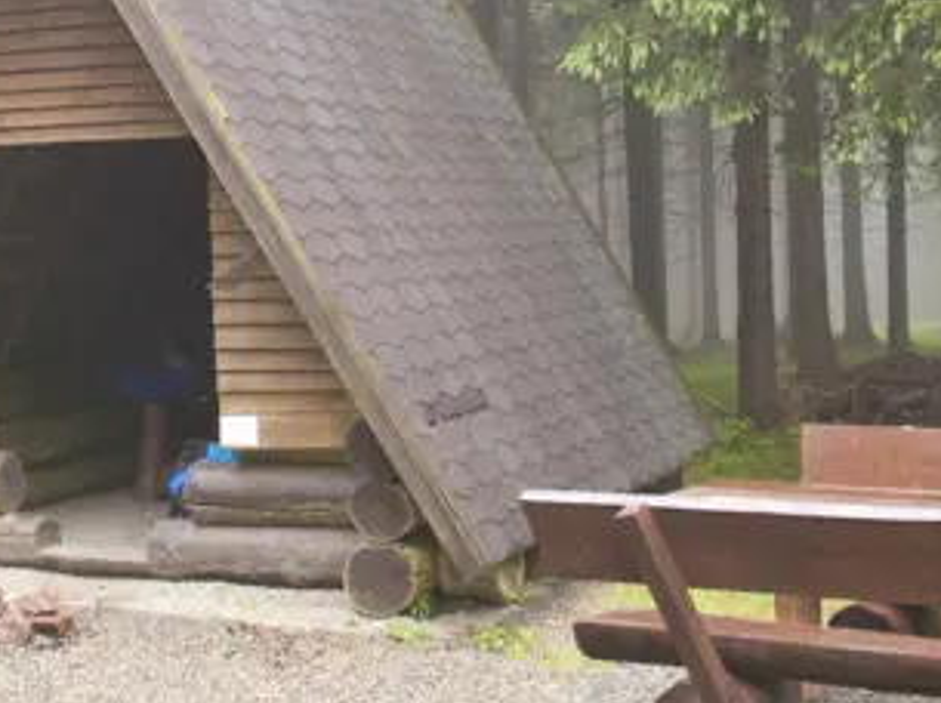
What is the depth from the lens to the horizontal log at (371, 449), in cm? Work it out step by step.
Edge pixels: (355, 418), (391, 481)
Real span across the line of sight ≈ 37.3 cm
Apparent span = sqrt((391 - 355)^2 + (481 - 418)^2) = 73 px
Focal length ≈ 1630 px
Distance = focal length * real span / apparent span = 1630 * 37.3 / 73 = 832.9 cm
